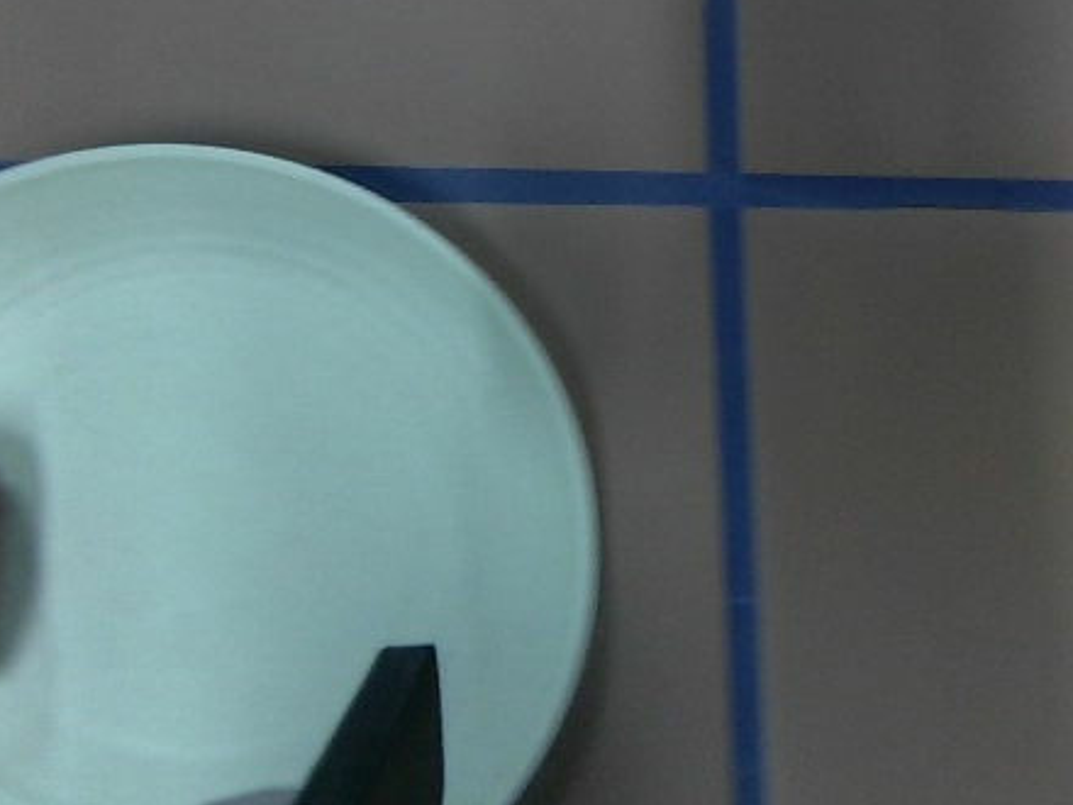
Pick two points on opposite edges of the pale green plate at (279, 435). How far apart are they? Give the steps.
Real size ≈ 16.5 cm
Opposite edges: (249, 154), (249, 794)
Size in the image = 794 − 154 = 640 px
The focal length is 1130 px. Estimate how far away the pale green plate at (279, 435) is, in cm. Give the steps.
Distance from the camera = focal length × real size ÷ size in the image = 1130 × 16.5 ÷ 640 = 29.1 cm
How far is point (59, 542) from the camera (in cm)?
28.6
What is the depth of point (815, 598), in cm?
32.6
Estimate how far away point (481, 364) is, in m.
0.298
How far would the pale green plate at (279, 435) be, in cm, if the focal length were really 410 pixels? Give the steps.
Distance from the camera = focal length × real size ÷ size in the image = 410 × 16.5 ÷ 640 = 10.6 cm
